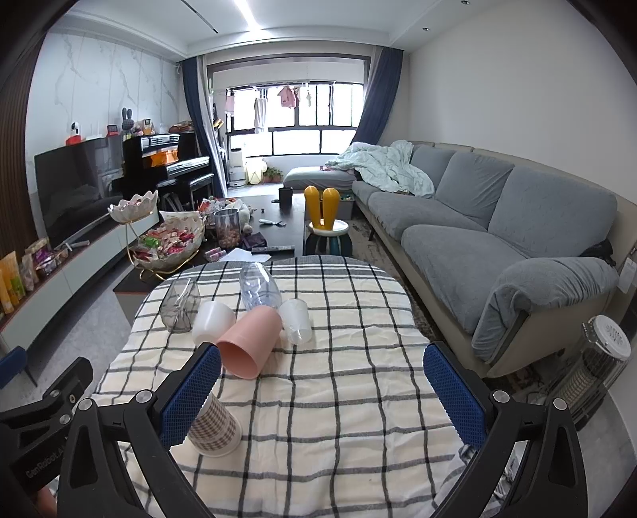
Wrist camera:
The checked cloth at pixel (348, 430) lies at a distance from the white cup at pixel (295, 315) of about 19.4 cm.
The real width of the white cup at pixel (295, 315) is roughly 4.3 cm.
A string stretched from the pink cup at pixel (246, 344) to the paper cup at pixel (215, 430) would measure 12.2 cm.
